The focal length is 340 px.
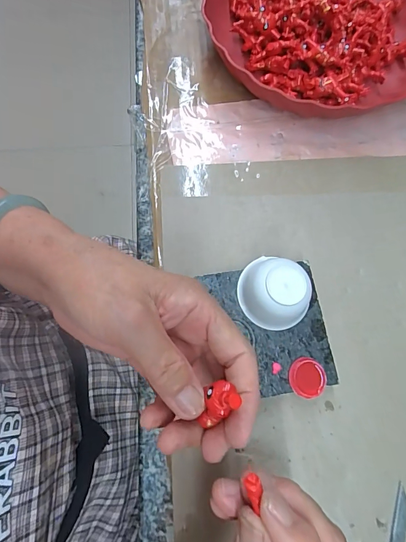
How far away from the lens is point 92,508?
12.65 inches

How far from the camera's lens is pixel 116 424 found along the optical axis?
34.1 cm

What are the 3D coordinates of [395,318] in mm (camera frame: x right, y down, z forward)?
(167, 39, 305)

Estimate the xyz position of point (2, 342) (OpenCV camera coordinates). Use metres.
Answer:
(-0.127, 0.044, 0.222)

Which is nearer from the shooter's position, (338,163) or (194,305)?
(194,305)

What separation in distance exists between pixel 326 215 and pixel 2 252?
0.265m

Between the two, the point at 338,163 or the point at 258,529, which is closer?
the point at 258,529

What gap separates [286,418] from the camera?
0.281m

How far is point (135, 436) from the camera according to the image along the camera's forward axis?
0.359 m

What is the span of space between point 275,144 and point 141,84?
0.521ft

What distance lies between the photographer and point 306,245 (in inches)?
12.31

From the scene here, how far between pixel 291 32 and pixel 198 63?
0.100 metres

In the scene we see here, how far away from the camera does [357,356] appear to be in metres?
0.295

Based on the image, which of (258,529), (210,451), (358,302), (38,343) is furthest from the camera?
(358,302)

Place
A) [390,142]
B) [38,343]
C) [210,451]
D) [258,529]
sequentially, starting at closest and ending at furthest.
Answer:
[258,529]
[210,451]
[38,343]
[390,142]

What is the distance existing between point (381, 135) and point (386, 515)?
324 millimetres

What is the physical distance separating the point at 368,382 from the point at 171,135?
282mm

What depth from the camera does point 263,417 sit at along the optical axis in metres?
0.281

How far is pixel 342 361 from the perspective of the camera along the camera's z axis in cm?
29.2

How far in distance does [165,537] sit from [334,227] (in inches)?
10.99

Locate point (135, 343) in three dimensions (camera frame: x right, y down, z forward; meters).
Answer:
(-0.032, 0.034, 0.167)

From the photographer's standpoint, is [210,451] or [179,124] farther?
[179,124]

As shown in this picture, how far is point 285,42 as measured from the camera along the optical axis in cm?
32.3
